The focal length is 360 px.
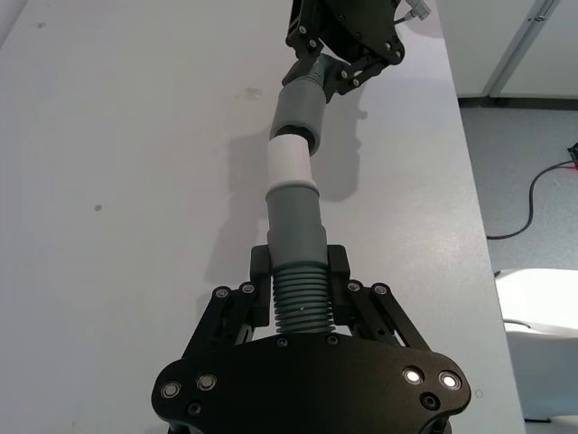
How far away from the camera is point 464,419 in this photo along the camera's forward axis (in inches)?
9.55

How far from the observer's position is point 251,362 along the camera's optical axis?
0.350 feet

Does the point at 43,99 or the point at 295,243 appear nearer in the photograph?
the point at 295,243

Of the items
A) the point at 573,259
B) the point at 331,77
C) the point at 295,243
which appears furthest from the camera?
the point at 573,259

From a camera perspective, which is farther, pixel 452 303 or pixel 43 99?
pixel 43 99

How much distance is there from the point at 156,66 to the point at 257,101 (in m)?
0.131

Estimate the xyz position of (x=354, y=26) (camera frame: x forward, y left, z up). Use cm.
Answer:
(23.1, -4.3, 12.5)

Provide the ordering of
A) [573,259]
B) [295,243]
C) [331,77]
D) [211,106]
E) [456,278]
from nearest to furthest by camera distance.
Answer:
[295,243] < [331,77] < [456,278] < [211,106] < [573,259]

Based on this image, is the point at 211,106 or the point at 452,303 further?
the point at 211,106

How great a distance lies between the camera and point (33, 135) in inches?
14.19

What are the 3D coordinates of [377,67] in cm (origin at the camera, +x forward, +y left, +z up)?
(24.7, -6.2, 10.5)

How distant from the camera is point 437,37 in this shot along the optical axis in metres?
0.439

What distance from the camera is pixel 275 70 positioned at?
40.0cm

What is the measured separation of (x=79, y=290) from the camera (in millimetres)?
283

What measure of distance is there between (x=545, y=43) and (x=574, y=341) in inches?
46.05

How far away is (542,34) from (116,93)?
59.86 inches

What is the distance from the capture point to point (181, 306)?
0.902 feet

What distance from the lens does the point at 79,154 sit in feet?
1.140

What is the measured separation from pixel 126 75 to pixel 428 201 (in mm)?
350

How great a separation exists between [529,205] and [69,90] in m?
1.558

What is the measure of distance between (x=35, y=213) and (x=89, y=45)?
0.228m

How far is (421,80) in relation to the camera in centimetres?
40.4

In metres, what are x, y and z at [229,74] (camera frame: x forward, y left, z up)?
(0.396, 0.065, 0.160)
